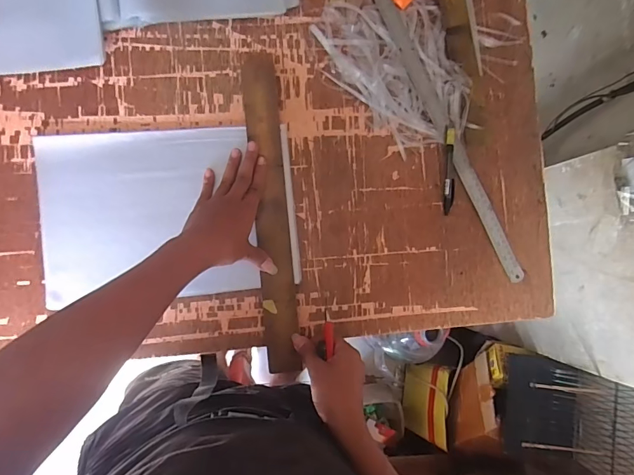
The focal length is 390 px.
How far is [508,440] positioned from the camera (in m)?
0.912

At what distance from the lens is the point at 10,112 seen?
0.531 meters

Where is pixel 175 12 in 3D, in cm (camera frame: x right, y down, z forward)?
(-20.2, -32.2, 56.2)

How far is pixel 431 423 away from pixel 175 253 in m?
1.065

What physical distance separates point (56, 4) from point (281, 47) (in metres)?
0.306

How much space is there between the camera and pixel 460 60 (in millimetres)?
609

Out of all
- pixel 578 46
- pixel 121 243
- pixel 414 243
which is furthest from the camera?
pixel 578 46

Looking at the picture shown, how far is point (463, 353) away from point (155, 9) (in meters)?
1.133

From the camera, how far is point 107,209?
538 mm

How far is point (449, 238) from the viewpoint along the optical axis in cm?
60.4

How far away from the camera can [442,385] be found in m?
1.165

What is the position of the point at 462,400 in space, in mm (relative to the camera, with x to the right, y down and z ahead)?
(414, 463, 1118)

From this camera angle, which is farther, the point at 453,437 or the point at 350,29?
the point at 453,437

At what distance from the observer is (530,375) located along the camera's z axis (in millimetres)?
859

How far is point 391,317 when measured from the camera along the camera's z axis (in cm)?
58.9

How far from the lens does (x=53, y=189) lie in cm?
52.9

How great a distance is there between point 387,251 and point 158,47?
443 millimetres

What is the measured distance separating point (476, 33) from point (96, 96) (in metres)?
0.576

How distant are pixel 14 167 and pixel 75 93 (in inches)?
5.06

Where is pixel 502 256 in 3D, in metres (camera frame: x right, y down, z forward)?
(0.290, 0.029, 0.615)

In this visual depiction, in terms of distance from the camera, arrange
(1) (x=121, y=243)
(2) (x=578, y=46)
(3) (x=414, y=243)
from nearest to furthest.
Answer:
(1) (x=121, y=243), (3) (x=414, y=243), (2) (x=578, y=46)

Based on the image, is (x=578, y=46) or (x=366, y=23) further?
(x=578, y=46)
